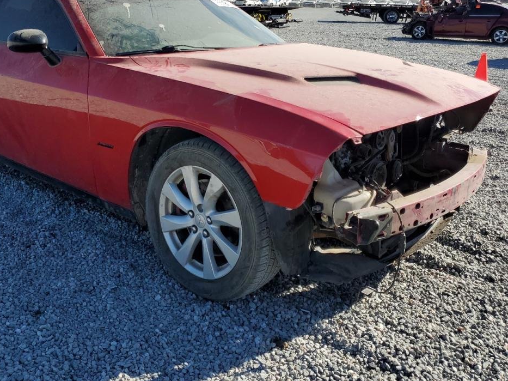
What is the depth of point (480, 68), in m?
4.117
